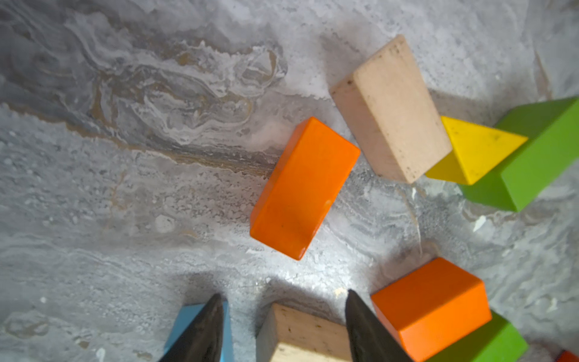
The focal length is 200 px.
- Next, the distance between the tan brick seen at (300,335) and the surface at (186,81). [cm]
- Around 14.3 centimeters.
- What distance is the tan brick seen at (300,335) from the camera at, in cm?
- That's 11.6 centimeters.
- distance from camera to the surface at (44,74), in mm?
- 94 millimeters from the camera.
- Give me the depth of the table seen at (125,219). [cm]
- Estimated at 11.0 centimeters.
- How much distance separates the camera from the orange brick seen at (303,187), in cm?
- 9.3 centimeters from the camera.
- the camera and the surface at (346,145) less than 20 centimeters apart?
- yes
